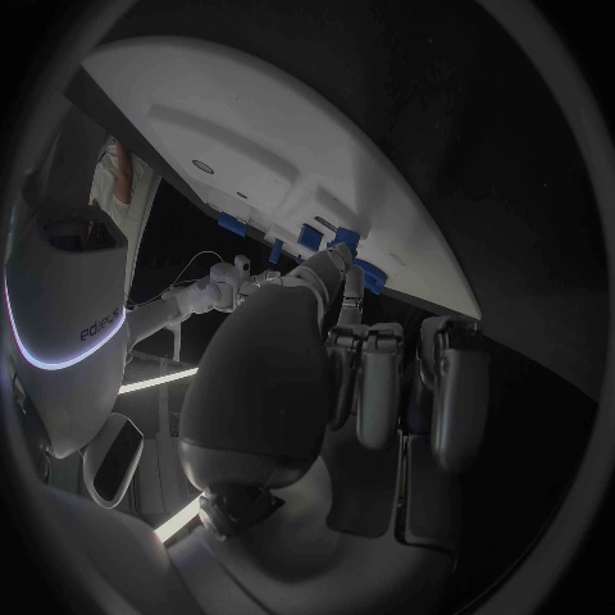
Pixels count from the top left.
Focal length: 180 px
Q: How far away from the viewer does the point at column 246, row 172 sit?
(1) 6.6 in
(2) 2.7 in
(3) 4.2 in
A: (3) 4.2 in
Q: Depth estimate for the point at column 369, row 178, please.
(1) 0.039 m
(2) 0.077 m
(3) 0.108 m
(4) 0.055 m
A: (2) 0.077 m
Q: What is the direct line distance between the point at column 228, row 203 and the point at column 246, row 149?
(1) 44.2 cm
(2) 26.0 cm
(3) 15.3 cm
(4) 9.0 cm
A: (3) 15.3 cm
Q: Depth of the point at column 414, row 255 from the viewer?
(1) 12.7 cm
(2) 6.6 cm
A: (1) 12.7 cm
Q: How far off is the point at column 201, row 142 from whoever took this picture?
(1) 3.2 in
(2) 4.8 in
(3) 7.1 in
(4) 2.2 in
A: (1) 3.2 in
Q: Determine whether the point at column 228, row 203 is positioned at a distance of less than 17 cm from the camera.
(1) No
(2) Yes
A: (1) No
